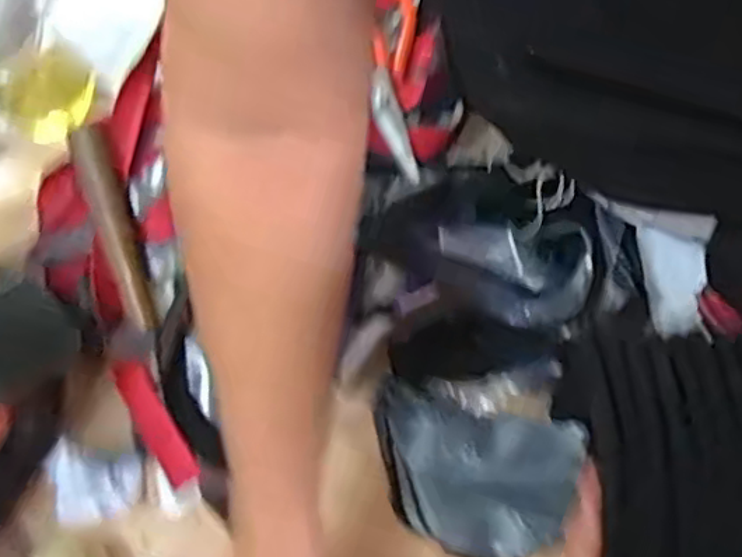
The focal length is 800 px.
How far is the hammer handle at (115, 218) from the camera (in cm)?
55.3
